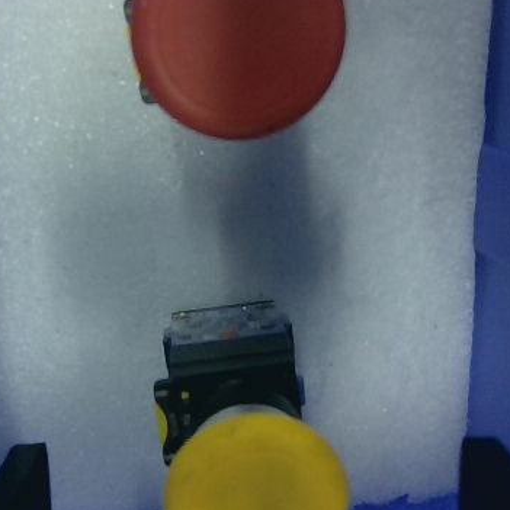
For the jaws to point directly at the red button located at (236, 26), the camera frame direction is up.
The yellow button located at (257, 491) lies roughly 2.4 centimetres from the fingertips.
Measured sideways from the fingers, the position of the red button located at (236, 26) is 0.6 centimetres left.
